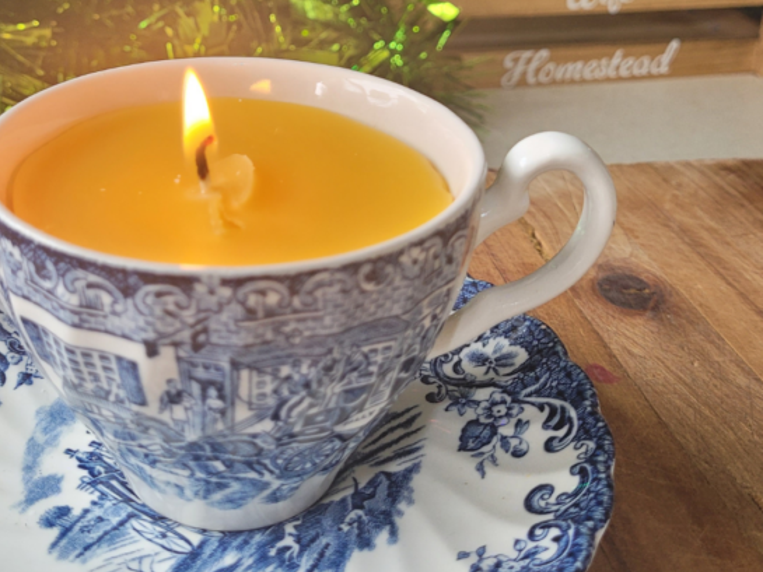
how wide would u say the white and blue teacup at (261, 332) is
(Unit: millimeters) Approx. 76 mm.
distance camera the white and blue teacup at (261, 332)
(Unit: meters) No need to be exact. Approx. 0.26 m.
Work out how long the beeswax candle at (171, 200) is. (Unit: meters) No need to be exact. Approx. 0.08 m.
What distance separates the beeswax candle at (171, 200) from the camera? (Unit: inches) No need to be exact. Approx. 11 in.
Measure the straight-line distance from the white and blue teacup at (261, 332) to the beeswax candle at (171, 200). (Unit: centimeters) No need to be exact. Approx. 4 cm.
